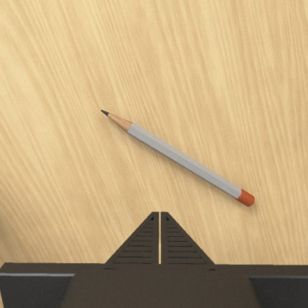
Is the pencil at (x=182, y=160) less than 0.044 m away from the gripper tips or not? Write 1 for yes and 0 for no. 0
